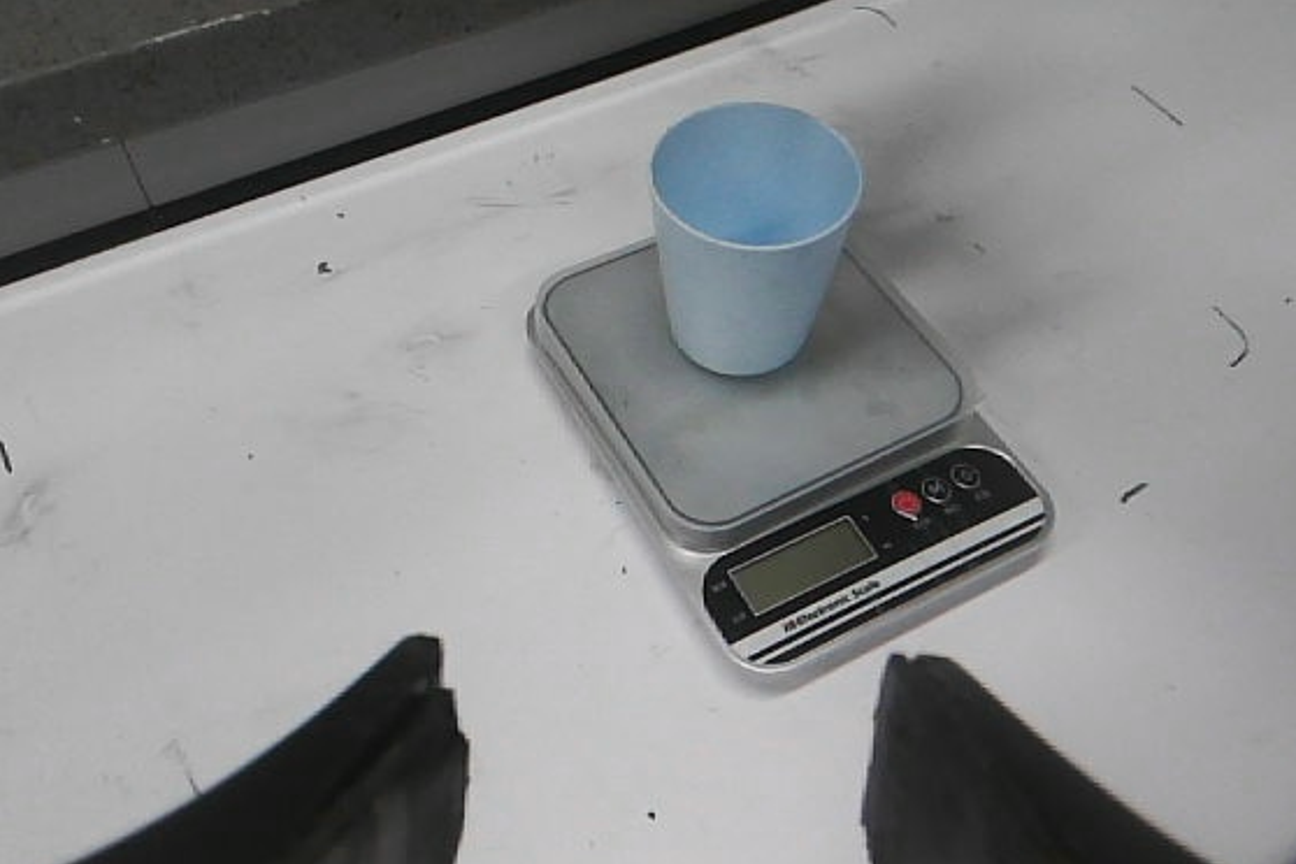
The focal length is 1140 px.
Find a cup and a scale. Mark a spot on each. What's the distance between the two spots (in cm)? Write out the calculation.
Cup: pixel (756, 177), depth ≈ 43.4 cm
Scale: pixel (832, 498), depth ≈ 43.8 cm
Difference across the image ≈ 12.6 cm
Depth difference = 43.8 - 43.4 = 0.4 cm
Straight-line distance = sqrt(difference across the image^2 + depth difference^2) = sqrt(12.6^2 + 0.4^2) = 12.6 cm
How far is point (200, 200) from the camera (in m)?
0.554
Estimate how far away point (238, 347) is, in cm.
50.5
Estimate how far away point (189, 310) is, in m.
0.516
